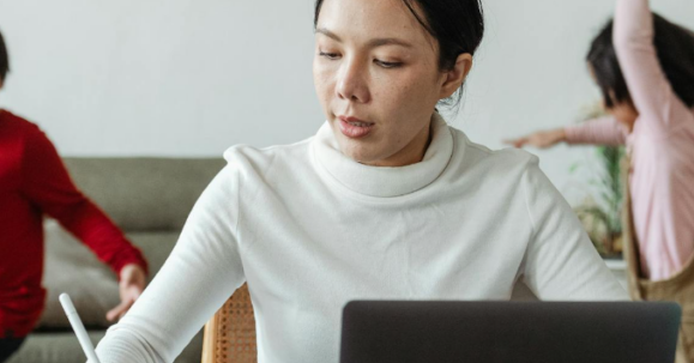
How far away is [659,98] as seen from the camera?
2.23m

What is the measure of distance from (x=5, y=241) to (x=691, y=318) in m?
1.46

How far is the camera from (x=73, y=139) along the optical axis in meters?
3.11

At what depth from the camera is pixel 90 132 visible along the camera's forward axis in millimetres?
3110

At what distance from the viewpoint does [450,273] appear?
4.00ft

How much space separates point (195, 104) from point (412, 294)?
201 cm

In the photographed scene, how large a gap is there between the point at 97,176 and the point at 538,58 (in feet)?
4.46

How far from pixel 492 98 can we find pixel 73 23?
4.23 ft

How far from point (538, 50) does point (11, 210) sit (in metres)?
1.75

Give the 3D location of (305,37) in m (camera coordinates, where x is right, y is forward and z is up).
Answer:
(-0.13, 3.10, 0.44)

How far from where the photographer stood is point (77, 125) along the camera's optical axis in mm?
3105

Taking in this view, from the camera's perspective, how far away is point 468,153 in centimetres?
130

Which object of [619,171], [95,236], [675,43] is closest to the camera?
[95,236]

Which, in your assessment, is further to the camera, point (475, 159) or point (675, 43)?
point (675, 43)

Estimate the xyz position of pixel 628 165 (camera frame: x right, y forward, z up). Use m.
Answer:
(0.64, 2.40, 0.04)

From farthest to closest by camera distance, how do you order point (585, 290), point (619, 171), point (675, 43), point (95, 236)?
1. point (619, 171)
2. point (675, 43)
3. point (95, 236)
4. point (585, 290)

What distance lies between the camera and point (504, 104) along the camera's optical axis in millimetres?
3118

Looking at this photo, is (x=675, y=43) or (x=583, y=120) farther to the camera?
(x=583, y=120)

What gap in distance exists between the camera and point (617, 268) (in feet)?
8.95

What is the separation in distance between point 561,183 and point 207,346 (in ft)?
6.67

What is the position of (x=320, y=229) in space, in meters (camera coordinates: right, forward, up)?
(-0.03, 1.23, -0.06)

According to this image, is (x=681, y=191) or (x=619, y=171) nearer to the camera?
(x=681, y=191)

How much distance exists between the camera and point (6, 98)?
3079 mm
